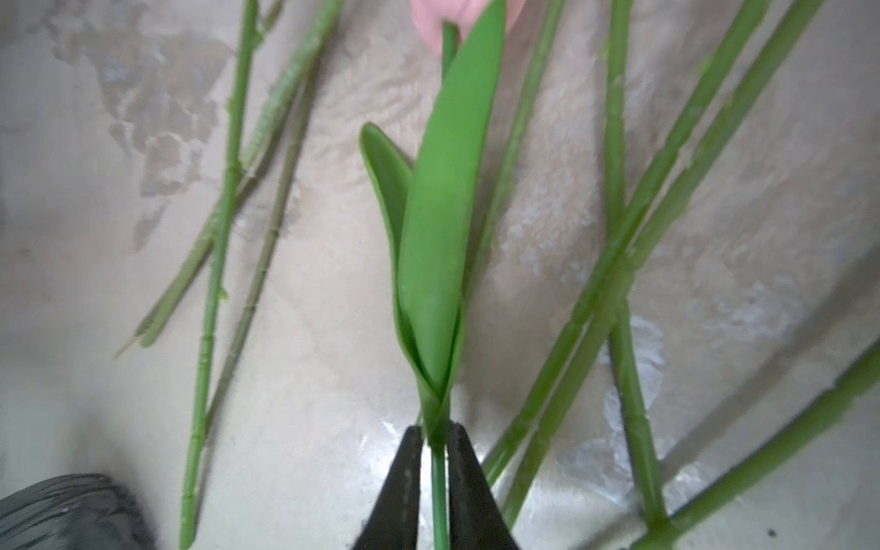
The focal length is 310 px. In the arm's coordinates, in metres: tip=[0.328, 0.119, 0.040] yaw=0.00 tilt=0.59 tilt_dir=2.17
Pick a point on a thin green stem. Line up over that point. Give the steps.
Thin green stem: pixel (304, 106)
Spot straight below the gripper: (433, 445)
Gap right in the picture: about -0.065 m
Gap up in the picture: about 0.118 m
Picture right, in the arm's axes = (cos(yaw), sin(yaw)) = (cos(0.00), sin(0.00)) = (1.000, 0.000)
Picture up, in the arm's axes = (-sin(yaw), cos(yaw)) = (0.000, 1.000)
Move = gap right * picture right + gap up * picture up = -0.065 * (1.000, 0.000) + 0.118 * (0.000, 1.000) = (-0.065, 0.118) m
Goal = tip + move = (0.328, 0.119) + (-0.065, 0.118) = (0.263, 0.237) m
Length of the move = sqrt((-0.065)^2 + 0.118^2) = 0.135 m
Already lined up (within 0.02 m)? 0.135 >= 0.02, so no
